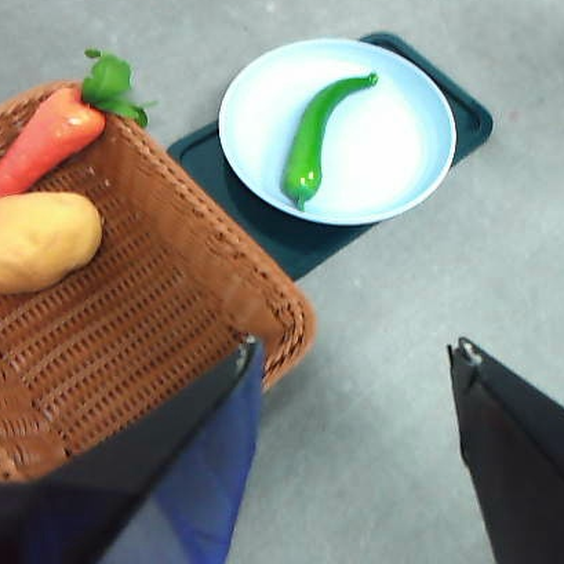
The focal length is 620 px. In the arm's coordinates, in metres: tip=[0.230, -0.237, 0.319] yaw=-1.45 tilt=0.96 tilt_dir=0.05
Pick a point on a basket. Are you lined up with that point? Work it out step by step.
Basket: at (88, 317)
Going straight down, the gripper lands at: (315, 561)
Gap right in the image ~ -0.163 m
Gap up in the image ~ 0.149 m
Image right, in the arm's axes = (cos(yaw), sin(yaw)) = (cos(-1.45), sin(-1.45)) = (0.121, -0.993)
Image up, in the arm's axes = (-sin(yaw), cos(yaw)) = (0.993, 0.121)
Move = gap right * image right + gap up * image up = -0.163 * (0.121, -0.993) + 0.149 * (0.993, 0.121) = (0.128, 0.180) m
Target = tip + move = (0.230, -0.237) + (0.128, 0.180) = (0.358, -0.057) m
Length of the move = sqrt(0.128**2 + 0.180**2) = 0.221 m
Lined up (within 0.02 m)? 0.221 >= 0.02, so no
